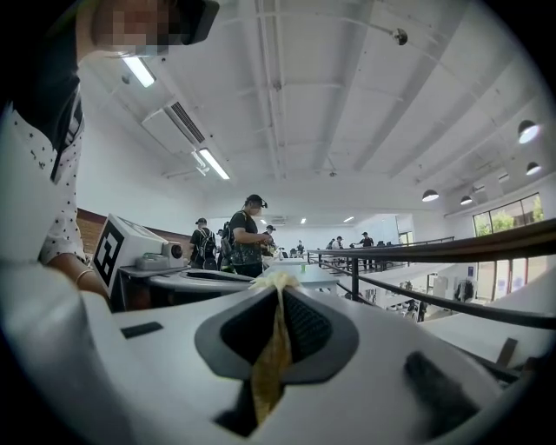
The real-world distance between pixel (213, 212) and pixel (380, 150) is approximately 603 cm.
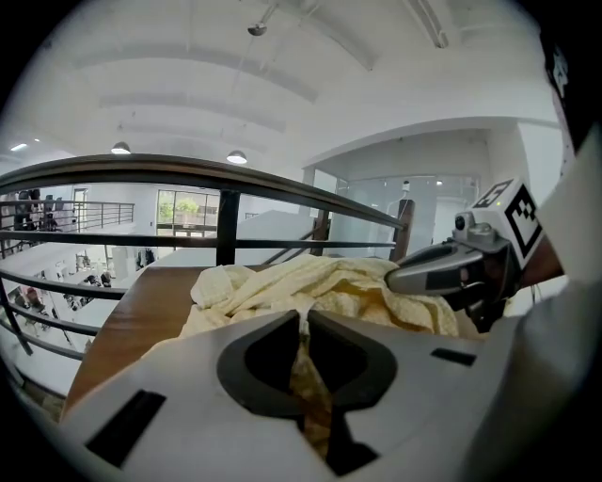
The real-world distance between pixel (327, 137) and pixel (346, 117) is approximately 52 cm.
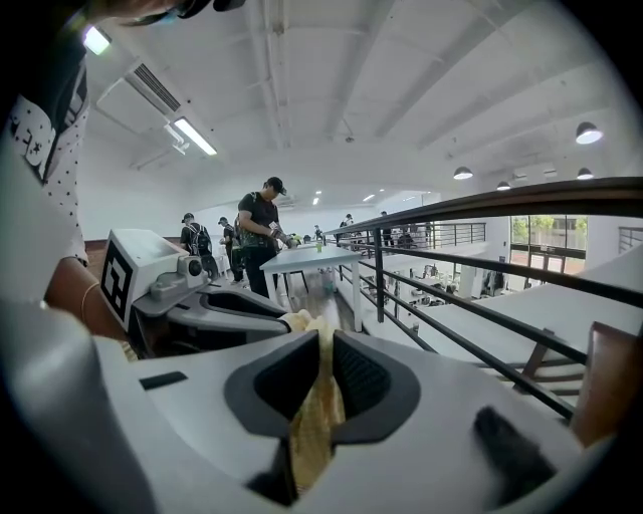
The real-world distance between pixel (251, 165) and pixel (218, 168) is approximately 99 cm.
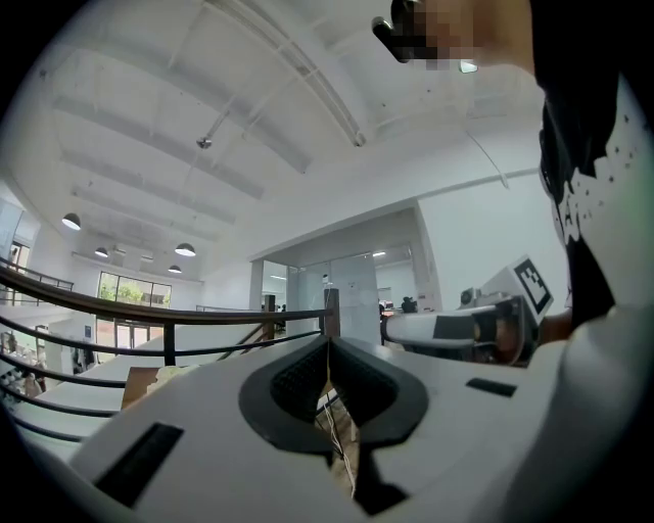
The real-world distance between pixel (292, 287) and pixel (293, 290) is approximately 11 cm.
